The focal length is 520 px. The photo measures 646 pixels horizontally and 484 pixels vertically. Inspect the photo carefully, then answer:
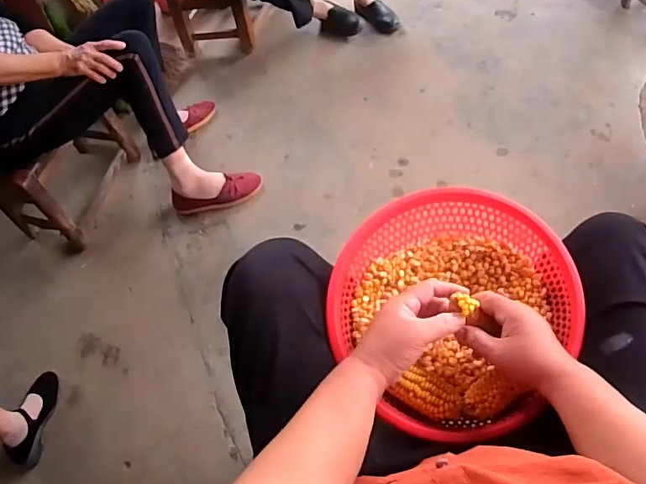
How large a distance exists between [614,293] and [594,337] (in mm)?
58

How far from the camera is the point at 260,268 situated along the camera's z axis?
619 mm

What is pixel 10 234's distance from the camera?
1.461 meters

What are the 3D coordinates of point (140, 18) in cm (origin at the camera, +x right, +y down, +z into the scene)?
(-49.4, -56.1, 119.5)

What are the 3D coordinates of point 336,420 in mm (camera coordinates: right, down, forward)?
(9, 167, 467)

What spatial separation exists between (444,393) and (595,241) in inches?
10.32

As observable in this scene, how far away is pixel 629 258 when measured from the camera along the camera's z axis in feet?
1.755

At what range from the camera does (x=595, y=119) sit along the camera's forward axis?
1300 mm

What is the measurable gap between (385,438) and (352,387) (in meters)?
0.076

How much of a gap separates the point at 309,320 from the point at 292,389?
0.082 m

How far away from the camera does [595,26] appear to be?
5.119ft

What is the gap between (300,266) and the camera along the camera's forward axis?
24.33 inches

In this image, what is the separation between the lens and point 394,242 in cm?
67.7

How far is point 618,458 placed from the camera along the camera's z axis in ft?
1.244

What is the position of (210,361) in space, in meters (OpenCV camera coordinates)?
(-0.252, 0.259, 1.098)

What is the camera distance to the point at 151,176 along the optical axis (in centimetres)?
146.9
